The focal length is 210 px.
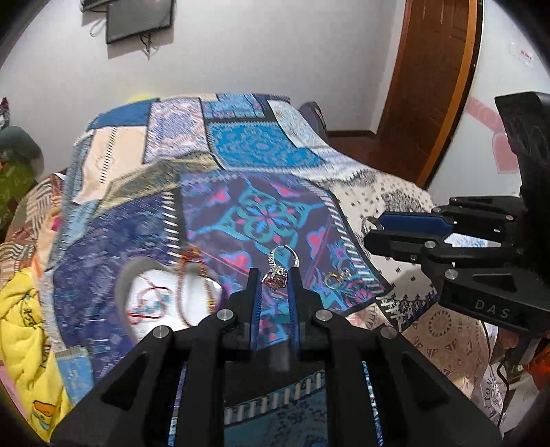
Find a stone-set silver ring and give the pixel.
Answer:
[279,271]

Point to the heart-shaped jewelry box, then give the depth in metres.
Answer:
(161, 292), 0.158 metres

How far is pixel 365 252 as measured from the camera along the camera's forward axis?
0.843 ft

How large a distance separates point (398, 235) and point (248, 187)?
207 mm

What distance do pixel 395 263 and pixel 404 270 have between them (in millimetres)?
15

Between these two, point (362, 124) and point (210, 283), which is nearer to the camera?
point (210, 283)

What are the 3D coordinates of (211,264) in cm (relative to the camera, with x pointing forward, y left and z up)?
(20.6, 6.6, -4.4)

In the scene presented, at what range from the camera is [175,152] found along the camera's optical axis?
0.437m

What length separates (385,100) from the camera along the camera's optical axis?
1.630 meters

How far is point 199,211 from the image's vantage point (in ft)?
0.770

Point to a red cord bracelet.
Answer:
[193, 289]

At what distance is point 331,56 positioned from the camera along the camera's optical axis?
48.27 inches

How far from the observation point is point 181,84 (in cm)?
100.9

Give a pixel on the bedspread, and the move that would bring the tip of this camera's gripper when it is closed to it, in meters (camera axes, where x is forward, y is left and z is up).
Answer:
(261, 216), offset (0.116, 0.017, 0.041)

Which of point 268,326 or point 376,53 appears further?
point 376,53

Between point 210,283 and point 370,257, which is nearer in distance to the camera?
point 210,283

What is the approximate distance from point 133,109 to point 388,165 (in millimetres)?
2016

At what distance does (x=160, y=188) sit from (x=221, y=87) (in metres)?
1.220

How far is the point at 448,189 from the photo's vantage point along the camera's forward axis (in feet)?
2.884

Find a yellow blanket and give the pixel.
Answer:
(20, 319)

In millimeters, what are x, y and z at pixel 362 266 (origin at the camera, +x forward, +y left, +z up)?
(242, -106, -56)

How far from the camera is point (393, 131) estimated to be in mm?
1686
